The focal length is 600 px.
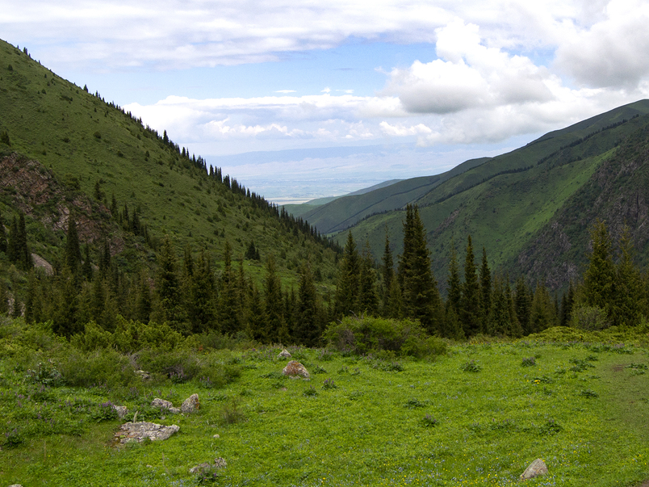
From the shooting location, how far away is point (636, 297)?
63341mm

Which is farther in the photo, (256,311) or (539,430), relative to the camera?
(256,311)

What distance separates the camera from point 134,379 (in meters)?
25.0

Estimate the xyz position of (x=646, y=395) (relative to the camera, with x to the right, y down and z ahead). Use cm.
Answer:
(1359, 632, 2531)

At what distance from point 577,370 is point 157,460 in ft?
68.4

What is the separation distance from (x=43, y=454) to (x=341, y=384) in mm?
12738

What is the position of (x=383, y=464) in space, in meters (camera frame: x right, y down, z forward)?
(1.83, 6.48, 18.56)

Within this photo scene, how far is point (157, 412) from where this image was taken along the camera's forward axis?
72.8 feet

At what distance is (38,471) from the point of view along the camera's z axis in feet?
57.8

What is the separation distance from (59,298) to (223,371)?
45.7 meters

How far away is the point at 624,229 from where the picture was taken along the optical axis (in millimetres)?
69105

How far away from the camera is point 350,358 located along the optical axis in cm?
3331

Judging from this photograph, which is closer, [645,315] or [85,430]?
[85,430]

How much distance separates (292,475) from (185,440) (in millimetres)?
4054

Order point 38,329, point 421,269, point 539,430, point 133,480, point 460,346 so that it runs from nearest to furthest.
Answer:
point 133,480 < point 539,430 < point 38,329 < point 460,346 < point 421,269

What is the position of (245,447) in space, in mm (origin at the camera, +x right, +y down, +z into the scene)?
(-2406, 6305, 19859)

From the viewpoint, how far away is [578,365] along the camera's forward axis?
31.1 m

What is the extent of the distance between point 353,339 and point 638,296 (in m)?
42.2

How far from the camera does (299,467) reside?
1857cm

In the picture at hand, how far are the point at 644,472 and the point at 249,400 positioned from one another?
1401 cm

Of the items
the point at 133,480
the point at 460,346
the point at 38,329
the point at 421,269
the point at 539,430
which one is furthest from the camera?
the point at 421,269

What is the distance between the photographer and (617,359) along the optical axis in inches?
1362

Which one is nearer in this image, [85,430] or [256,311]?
[85,430]
